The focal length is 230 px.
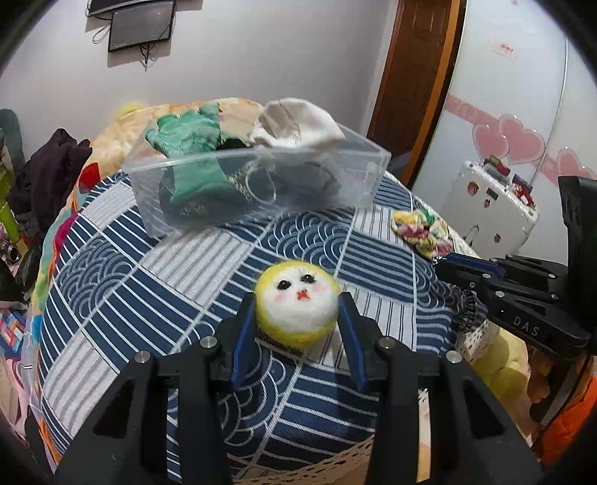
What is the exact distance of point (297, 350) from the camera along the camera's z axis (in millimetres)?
131

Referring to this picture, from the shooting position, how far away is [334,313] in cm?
11.0

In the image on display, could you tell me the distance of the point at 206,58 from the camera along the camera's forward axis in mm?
1009

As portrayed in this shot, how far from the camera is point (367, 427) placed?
0.095 meters

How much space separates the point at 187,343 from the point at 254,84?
1696 millimetres

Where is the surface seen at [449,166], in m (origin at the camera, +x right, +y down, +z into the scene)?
(0.837, -0.419, 1.037)

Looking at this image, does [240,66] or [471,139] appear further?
[240,66]

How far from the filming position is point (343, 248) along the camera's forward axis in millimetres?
209

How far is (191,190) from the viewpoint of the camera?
162 mm

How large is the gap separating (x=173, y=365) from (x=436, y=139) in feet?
4.684

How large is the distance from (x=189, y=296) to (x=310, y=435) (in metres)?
0.119

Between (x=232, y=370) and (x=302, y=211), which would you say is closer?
(x=232, y=370)

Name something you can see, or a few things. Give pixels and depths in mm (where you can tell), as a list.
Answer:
- white cloth [295,123]: 199 mm
- blue patterned cloth [149,297]: 135 mm
- white suitcase [492,202]: 559 mm
- green glove [186,138]: 176 mm
- clear plastic bin [258,187]

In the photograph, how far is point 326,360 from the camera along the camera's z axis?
127mm

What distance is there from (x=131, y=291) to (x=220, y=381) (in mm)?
124

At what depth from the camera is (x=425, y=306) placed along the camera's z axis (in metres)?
0.168

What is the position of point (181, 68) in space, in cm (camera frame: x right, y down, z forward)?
(-72.5, -106.7, 97.3)

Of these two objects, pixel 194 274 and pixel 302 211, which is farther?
pixel 302 211
